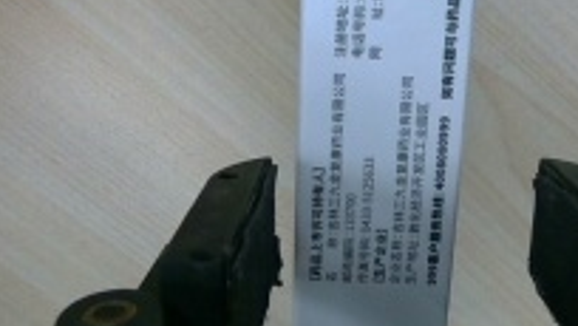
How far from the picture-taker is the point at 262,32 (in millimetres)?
192

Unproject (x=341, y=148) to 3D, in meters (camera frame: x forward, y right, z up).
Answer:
(0.104, 0.009, 0.002)

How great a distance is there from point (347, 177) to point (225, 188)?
0.82 inches

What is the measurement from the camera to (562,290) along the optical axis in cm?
8.9

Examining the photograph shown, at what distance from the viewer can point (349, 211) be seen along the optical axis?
0.336ft

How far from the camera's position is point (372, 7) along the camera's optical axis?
0.271ft

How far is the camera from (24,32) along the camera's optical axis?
0.640ft

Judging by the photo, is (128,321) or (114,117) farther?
(114,117)

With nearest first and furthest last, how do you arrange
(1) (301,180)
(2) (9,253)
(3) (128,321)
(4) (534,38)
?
(3) (128,321) < (1) (301,180) < (4) (534,38) < (2) (9,253)

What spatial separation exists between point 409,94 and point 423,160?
11 millimetres

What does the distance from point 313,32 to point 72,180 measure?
0.140 m

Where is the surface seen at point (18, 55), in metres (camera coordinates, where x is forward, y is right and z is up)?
(0.197, -0.082, 0.033)

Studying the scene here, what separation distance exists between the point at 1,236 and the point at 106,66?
2.64 inches

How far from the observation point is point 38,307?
0.216 metres

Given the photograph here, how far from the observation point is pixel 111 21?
7.60 inches

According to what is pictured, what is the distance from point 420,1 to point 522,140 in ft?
0.426

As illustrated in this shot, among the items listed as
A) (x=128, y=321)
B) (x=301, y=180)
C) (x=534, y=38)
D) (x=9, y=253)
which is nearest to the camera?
(x=128, y=321)

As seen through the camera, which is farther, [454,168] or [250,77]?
[250,77]

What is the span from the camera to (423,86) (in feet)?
0.330

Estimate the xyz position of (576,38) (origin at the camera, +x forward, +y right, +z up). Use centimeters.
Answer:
(18.7, 9.1, 4.0)

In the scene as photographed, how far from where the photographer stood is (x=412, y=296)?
10.9 centimetres

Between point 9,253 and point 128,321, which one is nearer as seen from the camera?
point 128,321

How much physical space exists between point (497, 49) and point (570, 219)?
115mm
